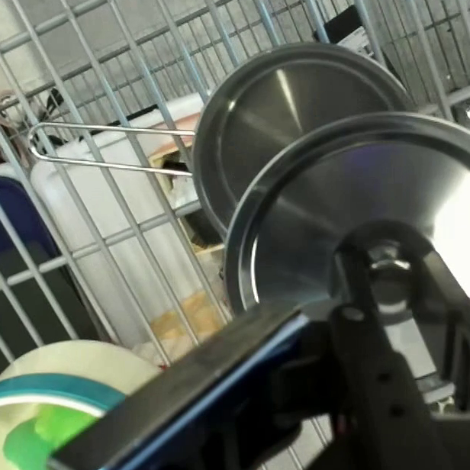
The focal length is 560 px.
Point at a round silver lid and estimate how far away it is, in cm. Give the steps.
Position in the image: (311, 85)
Endpoints: (195, 175), (368, 59)
Apparent size = √((368 - 195)² + (175 - 59)²) = 208 px
Physical size ≈ 9.2 cm
Depth = focal length × physical size / apparent size = 560 × 9.2 / 208 = 24.8 cm
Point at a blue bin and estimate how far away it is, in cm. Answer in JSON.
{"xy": [9, 191], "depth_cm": 69.2}
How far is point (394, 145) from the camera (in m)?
0.182
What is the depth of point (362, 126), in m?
0.181
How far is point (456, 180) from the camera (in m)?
0.184
